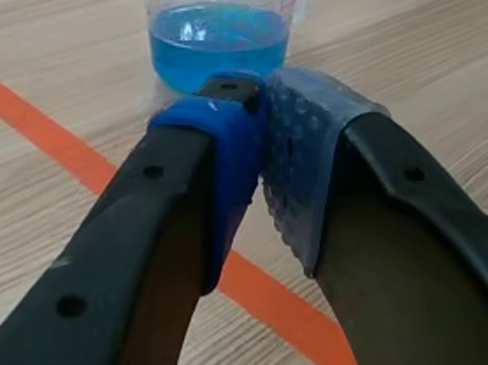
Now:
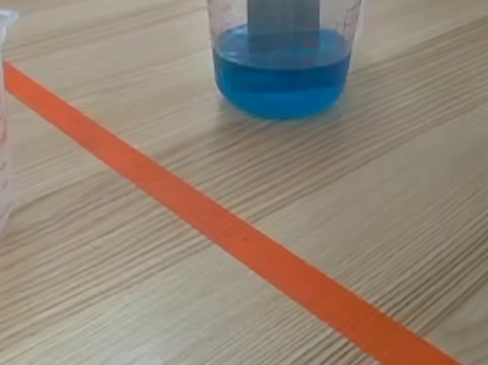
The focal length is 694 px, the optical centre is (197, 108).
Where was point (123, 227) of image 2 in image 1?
[46, 209]
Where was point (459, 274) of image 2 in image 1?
hidden
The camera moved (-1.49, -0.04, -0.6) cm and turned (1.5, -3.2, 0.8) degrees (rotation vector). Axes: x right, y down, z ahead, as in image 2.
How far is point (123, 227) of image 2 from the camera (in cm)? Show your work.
In image 1: (46, 209)
Lens distortion: small
With the camera's turn undone = (46, 209) rotated by (-1.5, 3.2, -0.8) degrees = (87, 228)
Parallax in x = 87 - 123 = -36 px
Pixels from centre = 87 - 197 = -110 px
Depth = (focal length × move right - pixels from centre × move ahead) / parallax = (694 × (-1.49) - (-110) × (-0.6)) / (-36) = (-1034.06 - 66) / (-36) = -1100.06 / (-36) = 30.6 cm
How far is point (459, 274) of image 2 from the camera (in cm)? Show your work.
In image 1: hidden, so can't triangulate
Depth ≈ 27.3 cm
